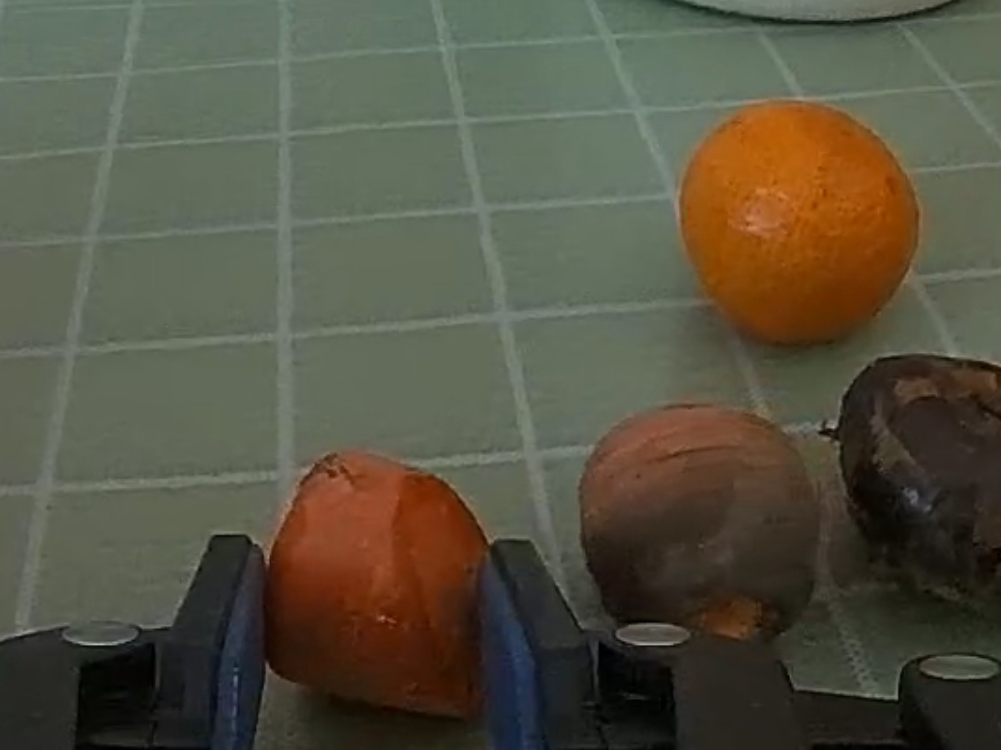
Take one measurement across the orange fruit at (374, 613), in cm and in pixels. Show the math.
True size ≈ 2.6 cm
Endpoints: (370, 710), (382, 456)
Apparent size = √((382 − 370)² + (710 − 456)²) = 254 px
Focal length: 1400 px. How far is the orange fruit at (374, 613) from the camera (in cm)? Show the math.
Distance = focal length × true size ÷ apparent size = 1400 × 2.6 ÷ 254 = 14.3 cm
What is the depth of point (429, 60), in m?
0.303
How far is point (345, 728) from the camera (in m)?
0.161
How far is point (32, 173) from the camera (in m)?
0.273
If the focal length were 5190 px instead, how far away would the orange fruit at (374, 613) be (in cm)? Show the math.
Distance = focal length × true size ÷ apparent size = 5190 × 2.6 ÷ 254 = 53.1 cm
